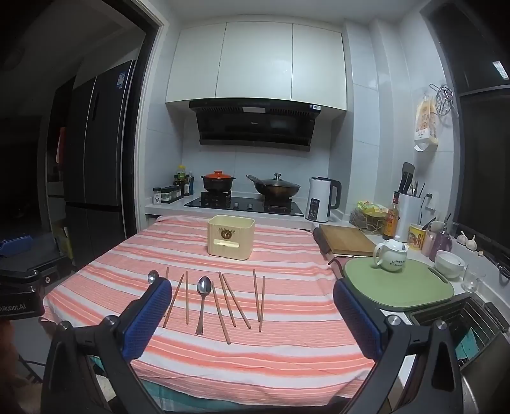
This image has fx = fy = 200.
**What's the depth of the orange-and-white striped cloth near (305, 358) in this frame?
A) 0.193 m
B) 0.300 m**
B

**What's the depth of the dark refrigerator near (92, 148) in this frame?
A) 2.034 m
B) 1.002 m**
B

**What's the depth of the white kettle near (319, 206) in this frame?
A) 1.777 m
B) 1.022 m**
B

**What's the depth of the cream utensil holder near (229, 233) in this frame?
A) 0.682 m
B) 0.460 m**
A

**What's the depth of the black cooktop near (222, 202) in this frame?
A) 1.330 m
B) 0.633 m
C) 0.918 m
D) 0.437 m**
A

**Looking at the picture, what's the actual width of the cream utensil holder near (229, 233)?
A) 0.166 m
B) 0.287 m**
A

